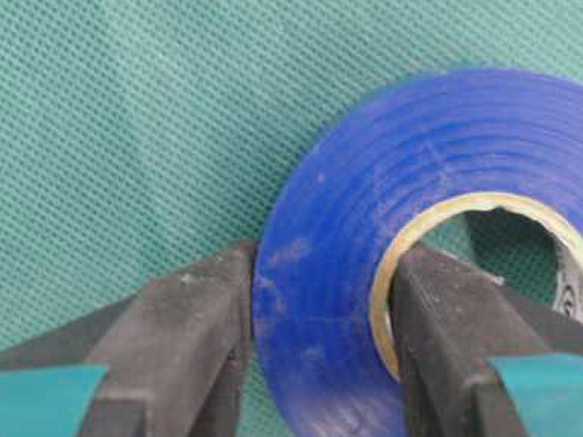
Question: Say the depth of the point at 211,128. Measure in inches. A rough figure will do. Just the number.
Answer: 7

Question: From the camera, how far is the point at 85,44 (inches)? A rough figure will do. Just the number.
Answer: 6

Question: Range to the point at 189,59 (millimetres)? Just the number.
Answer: 165

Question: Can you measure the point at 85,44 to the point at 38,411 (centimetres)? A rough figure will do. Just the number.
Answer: 9

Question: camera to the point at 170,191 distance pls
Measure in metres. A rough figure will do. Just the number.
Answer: 0.17

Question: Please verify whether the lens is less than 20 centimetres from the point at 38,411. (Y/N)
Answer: Y.

